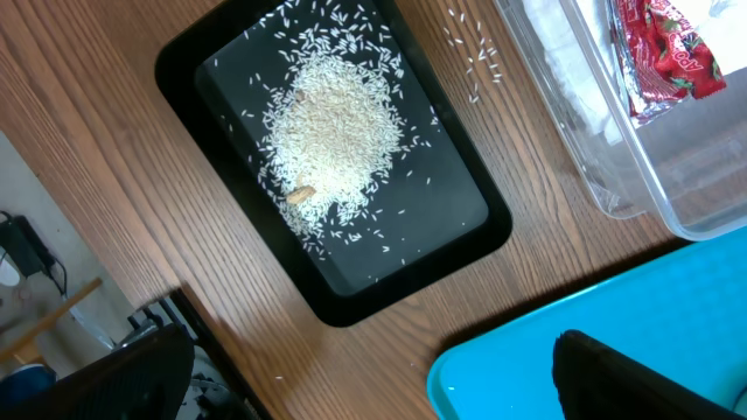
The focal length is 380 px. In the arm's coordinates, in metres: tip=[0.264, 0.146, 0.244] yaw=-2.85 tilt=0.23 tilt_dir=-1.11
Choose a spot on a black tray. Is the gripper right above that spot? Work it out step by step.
Black tray: pixel (452, 228)
Where the gripper would land: (385, 186)
Offset right in the picture ≈ 0.062 m
Offset up in the picture ≈ -0.038 m
Picture right, in the arm's axes = (cos(yaw), sin(yaw)) = (cos(-2.85), sin(-2.85)) = (-0.958, -0.287)
Picture up, in the arm's axes = (-sin(yaw), cos(yaw)) = (0.287, -0.958)
Move = offset right × picture right + offset up × picture up = 0.062 × (-0.958, -0.287) + (-0.038) × (0.287, -0.958) = (-0.070, 0.019) m
Goal = tip + move = (0.264, 0.146) + (-0.070, 0.019) = (0.194, 0.165) m
Length of the move = √((-0.070)² + 0.019²) = 0.073 m
Lined up (within 0.02 m)? 0.073 ≥ 0.02, so no
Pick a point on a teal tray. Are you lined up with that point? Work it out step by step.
Teal tray: pixel (665, 313)
Where the gripper would land: (385, 186)
Offset right in the picture ≈ 0.266 m
Offset up in the picture ≈ -0.115 m
Picture right, in the arm's axes = (cos(yaw), sin(yaw)) = (cos(-2.85), sin(-2.85)) = (-0.958, -0.287)
Picture up, in the arm's axes = (-sin(yaw), cos(yaw)) = (0.287, -0.958)
Move = offset right × picture right + offset up × picture up = 0.266 × (-0.958, -0.287) + (-0.115) × (0.287, -0.958) = (-0.288, 0.034) m
Goal = tip + move = (0.264, 0.146) + (-0.288, 0.034) = (-0.024, 0.180) m
Length of the move = √((-0.288)² + 0.034²) = 0.290 m
Lined up (within 0.02 m)? 0.290 ≥ 0.02, so no
